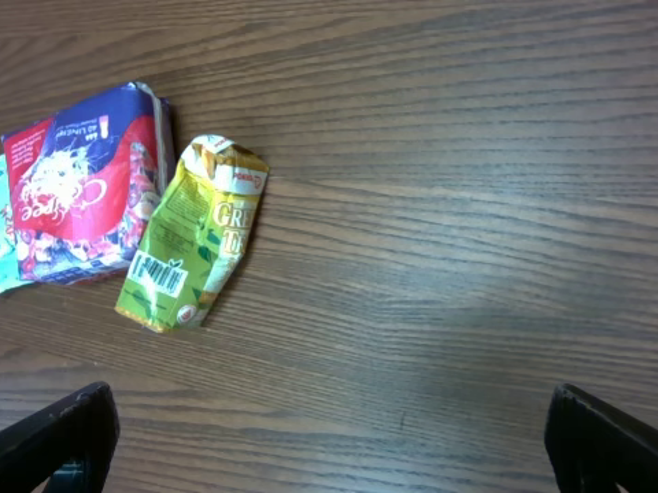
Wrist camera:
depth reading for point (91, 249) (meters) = 0.303
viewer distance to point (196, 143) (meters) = 0.292
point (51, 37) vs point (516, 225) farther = point (51, 37)
